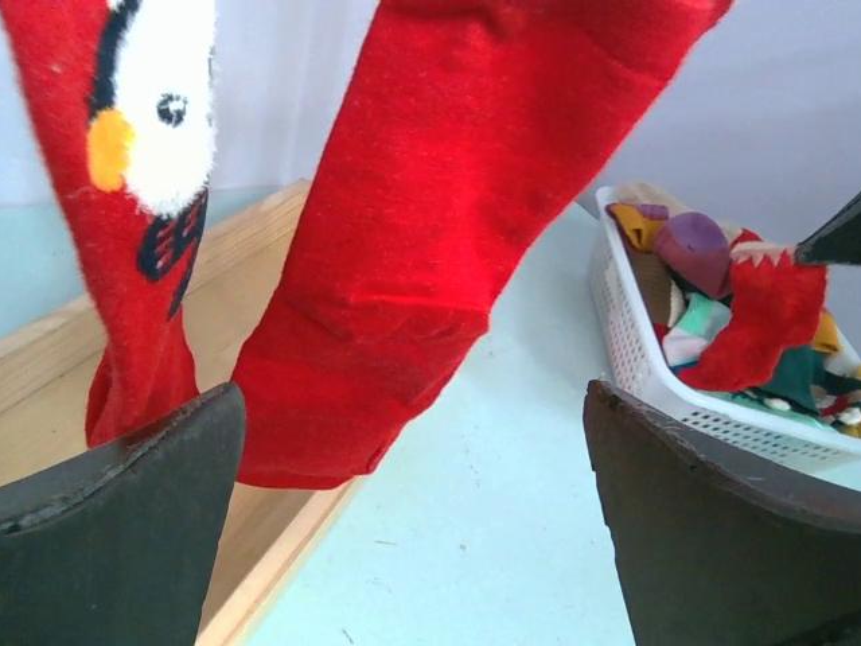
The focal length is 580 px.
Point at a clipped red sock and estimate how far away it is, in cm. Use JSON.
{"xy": [775, 285], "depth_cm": 49.7}
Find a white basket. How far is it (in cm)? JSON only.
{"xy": [807, 447], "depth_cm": 50.3}
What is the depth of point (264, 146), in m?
0.63
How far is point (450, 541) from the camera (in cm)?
41.8
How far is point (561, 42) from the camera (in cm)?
12.0
